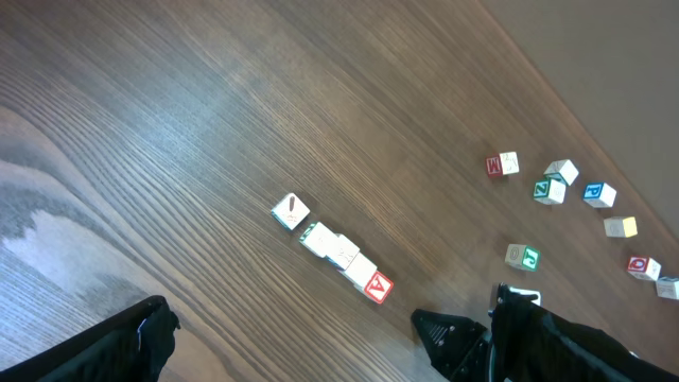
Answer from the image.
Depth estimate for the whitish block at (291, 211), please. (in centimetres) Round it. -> 38 centimetres
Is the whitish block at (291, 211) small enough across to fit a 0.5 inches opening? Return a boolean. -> false
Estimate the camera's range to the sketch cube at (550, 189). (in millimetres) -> 507 millimetres
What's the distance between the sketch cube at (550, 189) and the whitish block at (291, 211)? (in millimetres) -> 387 millimetres
